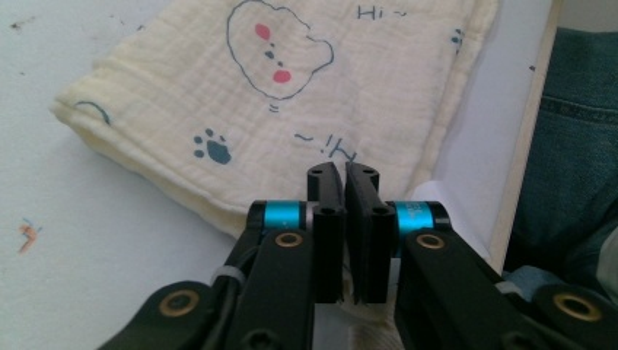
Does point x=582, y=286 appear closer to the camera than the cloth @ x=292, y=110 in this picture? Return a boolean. False
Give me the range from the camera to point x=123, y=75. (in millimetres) Approx. 106 mm
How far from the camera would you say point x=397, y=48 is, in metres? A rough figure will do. Approx. 0.16 m
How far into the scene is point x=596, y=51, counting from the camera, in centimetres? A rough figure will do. Approx. 27 cm
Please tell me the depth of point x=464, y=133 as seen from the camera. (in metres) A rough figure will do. Approx. 0.14 m
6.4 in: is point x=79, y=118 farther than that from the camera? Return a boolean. False
